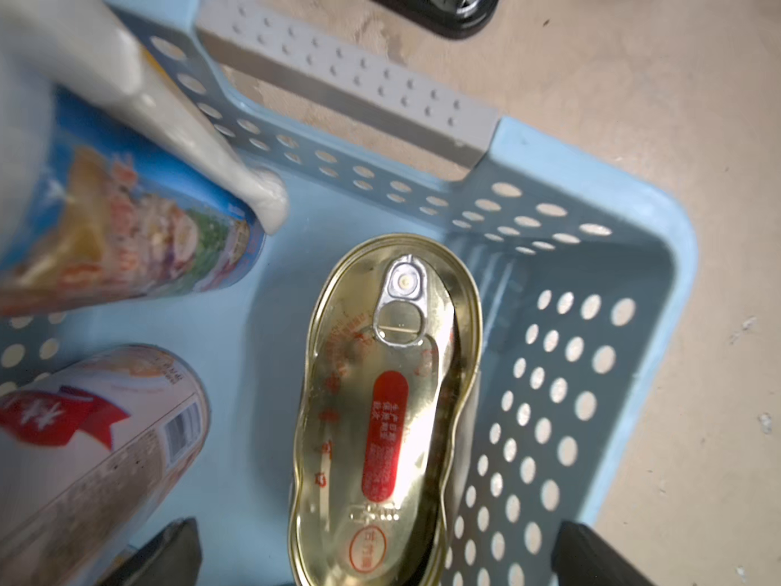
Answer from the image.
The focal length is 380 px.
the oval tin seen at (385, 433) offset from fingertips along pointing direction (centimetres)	3.6
